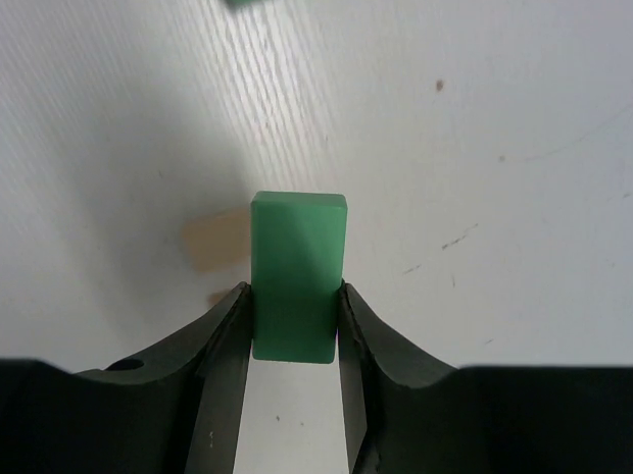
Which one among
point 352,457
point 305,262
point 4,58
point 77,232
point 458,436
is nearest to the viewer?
point 458,436

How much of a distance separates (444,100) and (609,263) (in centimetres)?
22.2

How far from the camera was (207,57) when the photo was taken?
219mm

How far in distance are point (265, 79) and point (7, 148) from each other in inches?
5.61

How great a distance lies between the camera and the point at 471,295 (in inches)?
12.56

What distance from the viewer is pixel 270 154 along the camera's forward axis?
24.4 centimetres

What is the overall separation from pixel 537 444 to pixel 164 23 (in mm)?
239

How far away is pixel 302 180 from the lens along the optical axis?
0.836 ft

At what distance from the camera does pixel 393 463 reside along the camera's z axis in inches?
2.41

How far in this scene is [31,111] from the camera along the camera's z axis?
205 mm

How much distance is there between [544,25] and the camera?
262 millimetres

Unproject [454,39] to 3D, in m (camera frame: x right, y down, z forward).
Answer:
(0.086, -0.123, 0.250)

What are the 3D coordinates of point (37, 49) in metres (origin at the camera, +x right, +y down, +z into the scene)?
(-0.139, -0.094, 0.198)

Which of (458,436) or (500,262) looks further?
(500,262)

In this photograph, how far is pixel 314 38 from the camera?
229mm

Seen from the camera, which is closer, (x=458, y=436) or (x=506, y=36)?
(x=458, y=436)

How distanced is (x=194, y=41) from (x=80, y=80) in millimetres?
63

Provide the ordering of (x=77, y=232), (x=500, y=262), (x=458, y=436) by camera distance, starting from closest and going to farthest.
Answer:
(x=458, y=436) < (x=77, y=232) < (x=500, y=262)

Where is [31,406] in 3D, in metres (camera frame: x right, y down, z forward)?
(-0.025, 0.015, 0.035)

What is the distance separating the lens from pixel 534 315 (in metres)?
0.344

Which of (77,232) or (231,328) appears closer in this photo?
(231,328)

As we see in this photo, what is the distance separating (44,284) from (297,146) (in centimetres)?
17.3

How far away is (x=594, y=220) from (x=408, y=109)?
0.195 m
